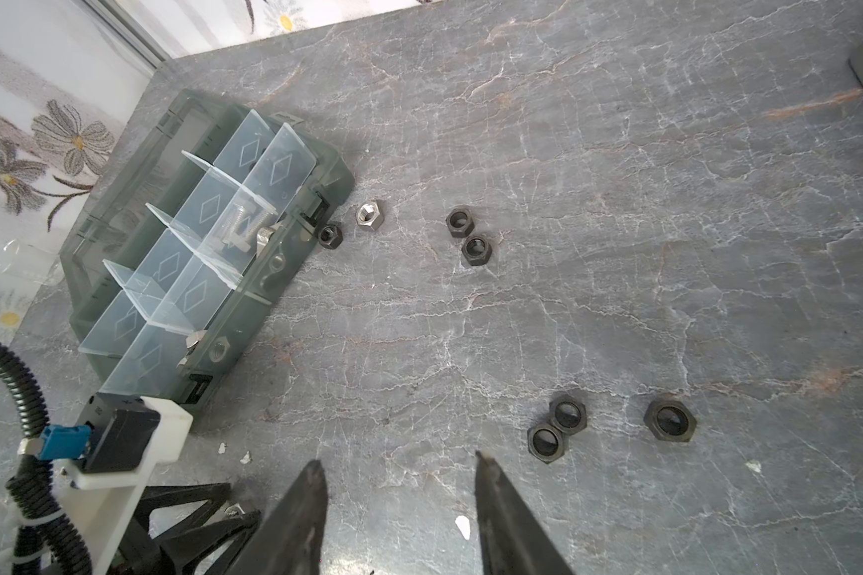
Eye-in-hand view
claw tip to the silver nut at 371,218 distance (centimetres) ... 25.9
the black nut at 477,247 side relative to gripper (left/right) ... right
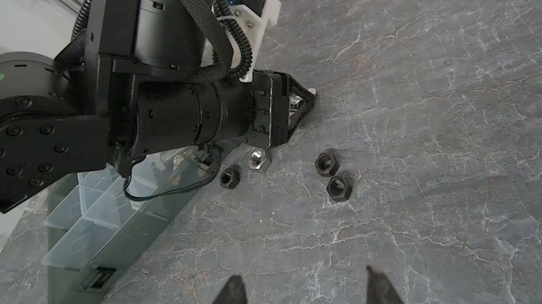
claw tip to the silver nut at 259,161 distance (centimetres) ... 29.1
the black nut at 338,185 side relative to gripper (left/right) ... right
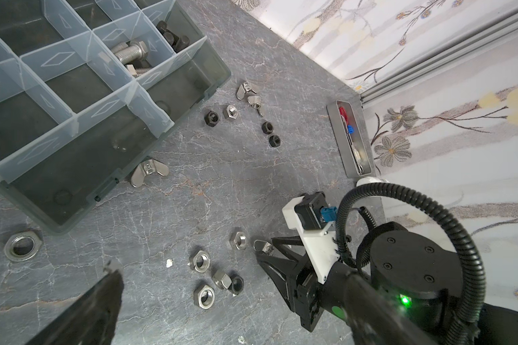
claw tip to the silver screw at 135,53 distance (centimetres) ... 30.2
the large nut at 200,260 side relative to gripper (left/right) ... left
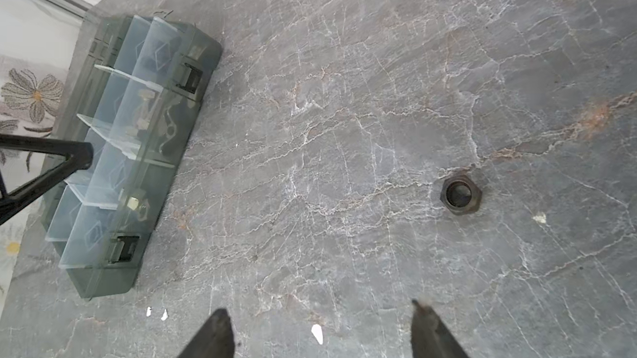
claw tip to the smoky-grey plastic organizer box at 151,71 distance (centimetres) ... 38.6
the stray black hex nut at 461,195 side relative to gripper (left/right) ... right
